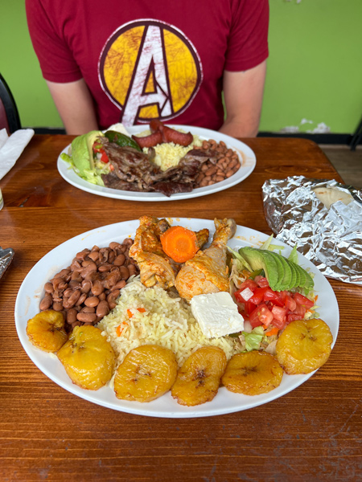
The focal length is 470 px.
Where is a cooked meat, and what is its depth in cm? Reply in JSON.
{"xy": [150, 173], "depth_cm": 68.6}
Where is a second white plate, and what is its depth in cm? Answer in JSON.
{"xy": [195, 193], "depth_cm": 63.9}
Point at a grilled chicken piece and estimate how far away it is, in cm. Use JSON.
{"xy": [207, 265], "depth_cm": 49.9}
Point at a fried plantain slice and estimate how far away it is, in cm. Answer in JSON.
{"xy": [88, 357], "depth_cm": 41.0}
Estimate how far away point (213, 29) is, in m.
0.800
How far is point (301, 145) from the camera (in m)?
0.803
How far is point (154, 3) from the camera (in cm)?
77.7
